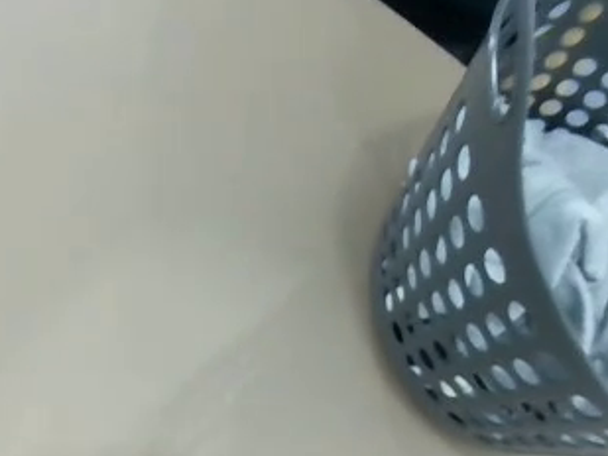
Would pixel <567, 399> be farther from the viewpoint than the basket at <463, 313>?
No.
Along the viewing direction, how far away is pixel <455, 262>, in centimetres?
31.1 cm.
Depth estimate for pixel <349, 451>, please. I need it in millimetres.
408 mm.
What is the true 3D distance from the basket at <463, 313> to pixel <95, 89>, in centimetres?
27.6 cm.
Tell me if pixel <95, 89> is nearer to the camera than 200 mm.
No.
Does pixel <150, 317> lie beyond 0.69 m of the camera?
No.
